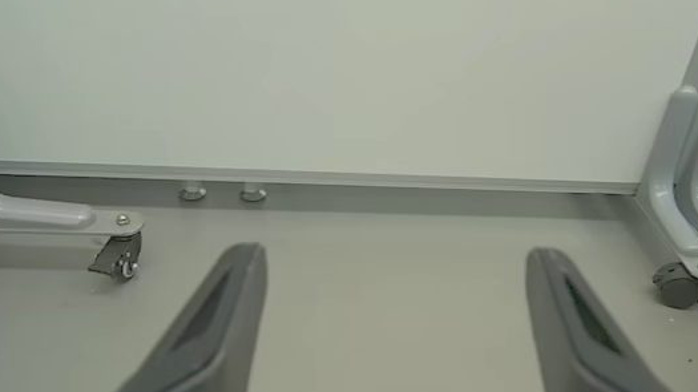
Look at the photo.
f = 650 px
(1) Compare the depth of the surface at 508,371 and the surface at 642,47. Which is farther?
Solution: The surface at 642,47.
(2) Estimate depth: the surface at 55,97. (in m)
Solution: 0.817 m.
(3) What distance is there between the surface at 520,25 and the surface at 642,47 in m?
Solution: 0.171 m.
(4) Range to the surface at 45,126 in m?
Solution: 0.837 m.
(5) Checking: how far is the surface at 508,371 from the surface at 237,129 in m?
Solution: 0.454 m.
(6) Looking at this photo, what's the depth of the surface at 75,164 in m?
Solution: 0.866 m.
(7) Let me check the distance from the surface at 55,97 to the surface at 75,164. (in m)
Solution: 0.093 m.
